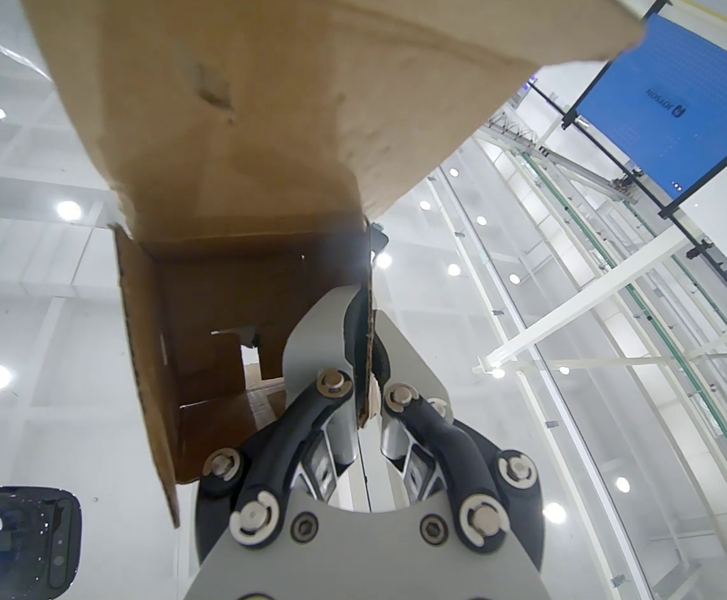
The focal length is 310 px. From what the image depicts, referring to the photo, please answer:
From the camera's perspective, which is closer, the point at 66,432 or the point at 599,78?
the point at 599,78

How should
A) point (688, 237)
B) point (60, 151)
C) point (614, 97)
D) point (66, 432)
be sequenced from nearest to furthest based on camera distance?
point (688, 237)
point (614, 97)
point (66, 432)
point (60, 151)

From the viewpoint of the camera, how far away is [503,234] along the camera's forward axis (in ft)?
19.914

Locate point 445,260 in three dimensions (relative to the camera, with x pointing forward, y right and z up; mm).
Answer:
(5522, 1471, 715)

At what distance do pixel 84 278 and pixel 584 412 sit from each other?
8764mm

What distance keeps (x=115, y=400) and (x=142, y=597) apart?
2827 millimetres

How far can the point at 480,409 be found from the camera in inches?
166.18

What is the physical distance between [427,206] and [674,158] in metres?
4.255

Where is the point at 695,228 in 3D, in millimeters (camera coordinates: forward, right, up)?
(2081, 2451, 542)

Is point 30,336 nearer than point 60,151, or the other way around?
point 30,336

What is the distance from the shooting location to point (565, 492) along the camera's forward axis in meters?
3.674

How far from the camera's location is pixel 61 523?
0.370 meters

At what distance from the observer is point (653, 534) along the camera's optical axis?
3.529 meters

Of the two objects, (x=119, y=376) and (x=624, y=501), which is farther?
(x=119, y=376)

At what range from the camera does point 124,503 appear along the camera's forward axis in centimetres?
403.7

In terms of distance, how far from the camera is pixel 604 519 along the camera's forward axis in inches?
131.52

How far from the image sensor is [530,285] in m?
5.229

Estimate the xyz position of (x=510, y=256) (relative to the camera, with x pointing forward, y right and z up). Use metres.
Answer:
(5.594, 2.700, 0.793)

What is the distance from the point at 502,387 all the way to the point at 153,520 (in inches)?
212.42

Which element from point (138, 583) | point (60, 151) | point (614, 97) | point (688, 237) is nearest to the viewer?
point (688, 237)

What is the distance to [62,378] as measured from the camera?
476.1 cm

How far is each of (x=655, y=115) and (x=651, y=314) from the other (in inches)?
144.34

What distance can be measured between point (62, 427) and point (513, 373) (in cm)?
699.7
